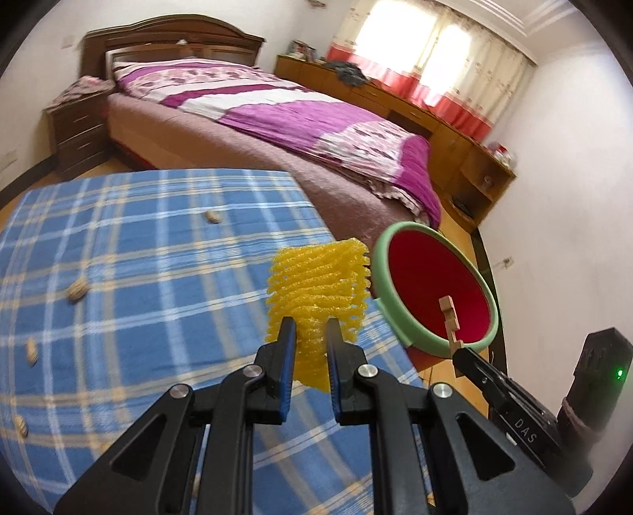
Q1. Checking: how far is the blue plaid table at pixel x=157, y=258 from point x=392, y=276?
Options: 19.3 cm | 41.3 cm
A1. 41.3 cm

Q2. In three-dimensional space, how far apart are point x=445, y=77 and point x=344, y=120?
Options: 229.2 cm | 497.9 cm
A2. 229.2 cm

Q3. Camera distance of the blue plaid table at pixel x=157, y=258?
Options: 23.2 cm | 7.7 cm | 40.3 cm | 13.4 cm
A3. 23.2 cm

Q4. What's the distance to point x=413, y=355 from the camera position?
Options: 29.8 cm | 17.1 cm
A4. 29.8 cm

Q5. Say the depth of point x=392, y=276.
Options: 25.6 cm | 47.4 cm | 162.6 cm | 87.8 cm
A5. 47.4 cm

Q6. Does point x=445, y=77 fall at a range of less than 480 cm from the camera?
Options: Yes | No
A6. Yes

